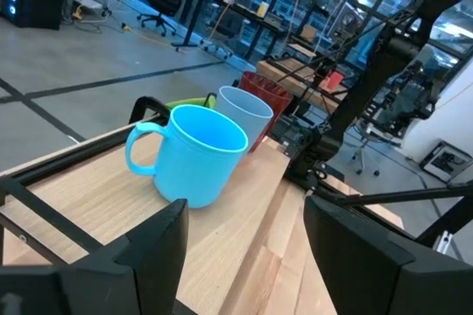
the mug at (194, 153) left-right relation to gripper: Left
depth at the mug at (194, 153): 270 millimeters
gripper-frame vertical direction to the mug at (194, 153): Down
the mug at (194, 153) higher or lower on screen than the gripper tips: Higher
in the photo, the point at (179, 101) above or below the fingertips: Above
